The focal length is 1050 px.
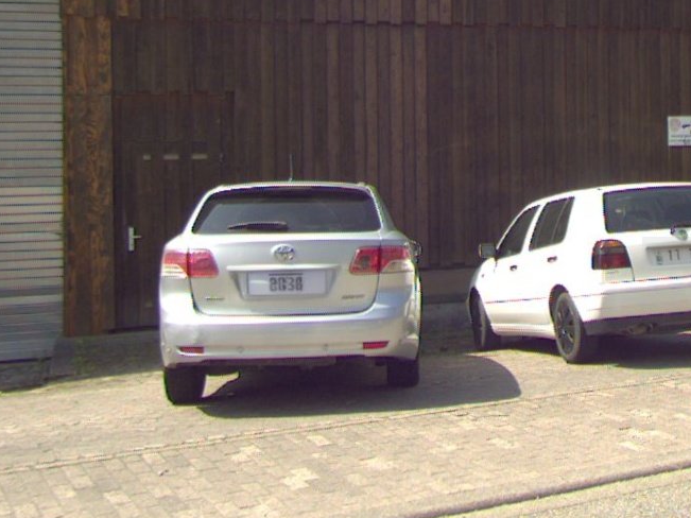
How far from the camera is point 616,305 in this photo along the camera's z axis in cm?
777

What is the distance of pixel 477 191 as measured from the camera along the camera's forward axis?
1320cm

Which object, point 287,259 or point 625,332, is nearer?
point 287,259

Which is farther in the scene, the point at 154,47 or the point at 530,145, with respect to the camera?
the point at 530,145

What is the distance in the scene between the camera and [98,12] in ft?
39.0

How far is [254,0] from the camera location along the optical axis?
12270mm

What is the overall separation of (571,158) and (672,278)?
591cm

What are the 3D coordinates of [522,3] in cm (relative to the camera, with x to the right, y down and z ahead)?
(230, -317, 1314)

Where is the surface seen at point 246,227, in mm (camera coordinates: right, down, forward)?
(-606, -197, 6698)

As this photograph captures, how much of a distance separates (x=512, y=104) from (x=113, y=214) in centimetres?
507

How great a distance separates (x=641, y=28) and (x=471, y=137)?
2.85 metres

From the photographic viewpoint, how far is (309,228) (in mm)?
6699

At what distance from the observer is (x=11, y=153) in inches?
479

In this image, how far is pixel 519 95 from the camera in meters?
13.3

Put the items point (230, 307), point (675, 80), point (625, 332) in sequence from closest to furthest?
1. point (230, 307)
2. point (625, 332)
3. point (675, 80)

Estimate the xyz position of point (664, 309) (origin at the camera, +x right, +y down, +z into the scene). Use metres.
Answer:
(2.45, 0.37, 7.86)

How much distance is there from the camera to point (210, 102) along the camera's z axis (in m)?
12.5

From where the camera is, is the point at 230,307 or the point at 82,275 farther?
the point at 82,275

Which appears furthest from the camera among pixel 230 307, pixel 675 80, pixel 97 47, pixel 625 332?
pixel 675 80

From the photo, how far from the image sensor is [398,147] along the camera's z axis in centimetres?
1293

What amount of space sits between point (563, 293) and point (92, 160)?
20.1 ft

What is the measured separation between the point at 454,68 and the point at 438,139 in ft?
2.91

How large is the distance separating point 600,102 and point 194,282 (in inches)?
330
